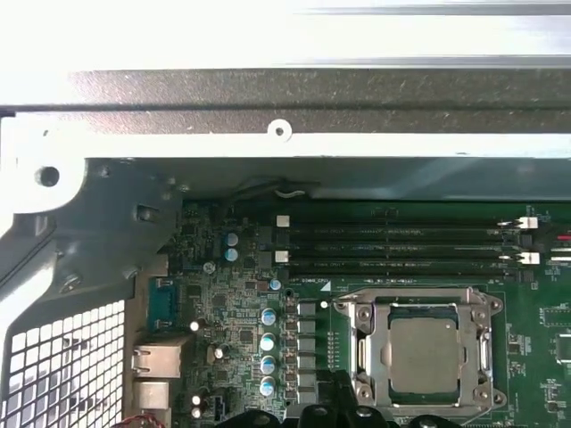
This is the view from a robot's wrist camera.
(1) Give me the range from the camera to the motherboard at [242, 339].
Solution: 8.5 in
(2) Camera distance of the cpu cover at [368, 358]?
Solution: 8.1 in
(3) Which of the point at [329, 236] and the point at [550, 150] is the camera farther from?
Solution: The point at [329, 236]
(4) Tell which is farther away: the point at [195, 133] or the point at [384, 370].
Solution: The point at [384, 370]
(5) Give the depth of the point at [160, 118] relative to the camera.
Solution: 2.9 in
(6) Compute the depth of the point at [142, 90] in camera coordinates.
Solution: 2.9 in
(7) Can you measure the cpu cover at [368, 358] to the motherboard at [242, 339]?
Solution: 3.0 in
